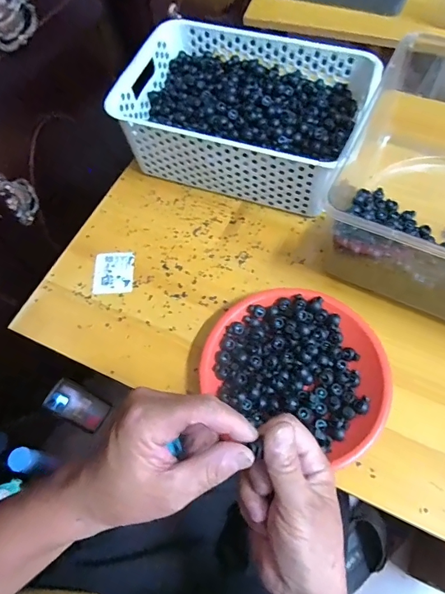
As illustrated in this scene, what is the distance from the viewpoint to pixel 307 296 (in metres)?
0.46

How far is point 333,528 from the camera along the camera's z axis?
0.27m

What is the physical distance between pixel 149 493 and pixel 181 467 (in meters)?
0.03

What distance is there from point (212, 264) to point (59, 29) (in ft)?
1.07

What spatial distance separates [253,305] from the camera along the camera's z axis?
1.509 feet

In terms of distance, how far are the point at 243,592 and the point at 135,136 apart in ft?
1.73

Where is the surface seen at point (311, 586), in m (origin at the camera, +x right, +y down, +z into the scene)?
(0.057, 0.187, 0.259)

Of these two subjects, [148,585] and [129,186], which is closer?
[148,585]

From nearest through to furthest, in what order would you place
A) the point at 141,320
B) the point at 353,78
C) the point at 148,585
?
the point at 148,585, the point at 141,320, the point at 353,78

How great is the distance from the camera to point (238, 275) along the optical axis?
0.51m

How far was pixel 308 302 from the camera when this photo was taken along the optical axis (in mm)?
452

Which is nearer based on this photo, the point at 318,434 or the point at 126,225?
the point at 318,434

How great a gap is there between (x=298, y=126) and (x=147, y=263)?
25.7 centimetres

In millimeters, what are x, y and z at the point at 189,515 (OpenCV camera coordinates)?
(-35, 234, 430)

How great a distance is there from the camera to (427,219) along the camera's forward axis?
0.53 m

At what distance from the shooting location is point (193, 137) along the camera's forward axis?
476mm

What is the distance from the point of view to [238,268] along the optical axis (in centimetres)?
51.1

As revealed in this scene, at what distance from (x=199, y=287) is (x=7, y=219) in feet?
0.92

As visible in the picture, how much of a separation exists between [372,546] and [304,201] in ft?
2.09

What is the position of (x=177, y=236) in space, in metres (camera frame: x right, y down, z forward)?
(-0.060, -0.082, 0.537)

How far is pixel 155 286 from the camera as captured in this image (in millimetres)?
506

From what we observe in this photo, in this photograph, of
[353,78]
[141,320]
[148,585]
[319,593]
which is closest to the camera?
[319,593]

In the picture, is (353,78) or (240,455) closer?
(240,455)
